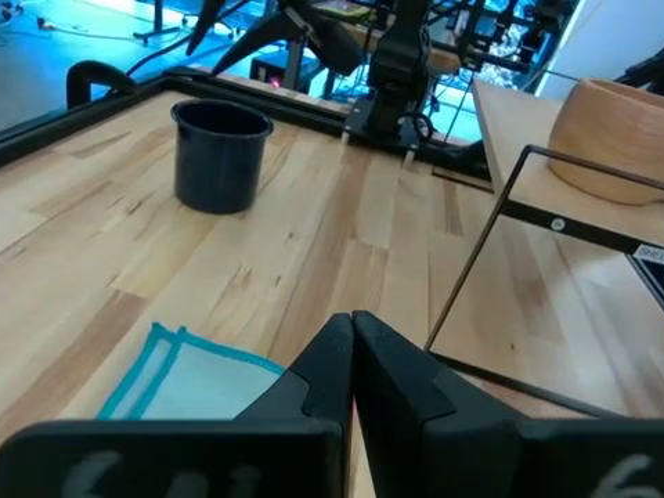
1. The spot at pixel (x=443, y=150) farther than the spot at pixel (x=459, y=379) by? Answer in a sentence.
My estimate is 66.6 centimeters.
2. From this vantage point, how far off is the black mug at (x=222, y=155)? Answer in a sentence.
The depth is 42.3 centimeters.
3. If you measured from the camera, would the spot at pixel (x=133, y=251) or the spot at pixel (x=376, y=458) be closer? Tell me briefly.
The spot at pixel (x=376, y=458), by the look of it.
4. Which has the larger depth value, the spot at pixel (x=180, y=183) or the spot at pixel (x=220, y=271)? Answer in a sentence.
The spot at pixel (x=180, y=183) sits farther back.
